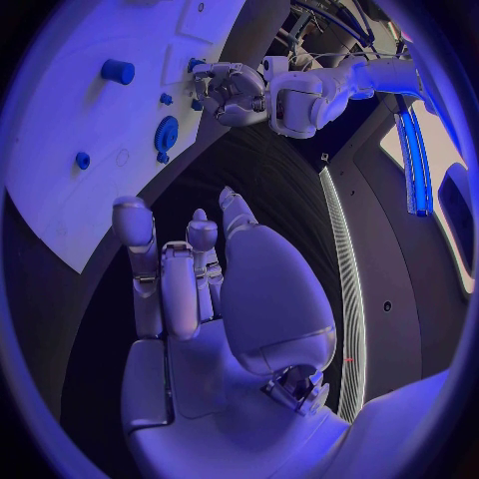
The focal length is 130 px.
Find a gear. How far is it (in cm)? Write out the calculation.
Location: (167, 133)
Endpoints: (156, 159), (173, 117)
Size in pixels = √((173 − 156)² + (159 − 117)²) = 45 px
Real size ≈ 7.6 cm
Depth = focal length × real size ÷ size in pixels = 130 × 7.6 ÷ 45 = 22.0 cm
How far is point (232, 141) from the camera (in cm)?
118.0
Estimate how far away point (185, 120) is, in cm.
25.3
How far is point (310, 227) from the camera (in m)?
1.329
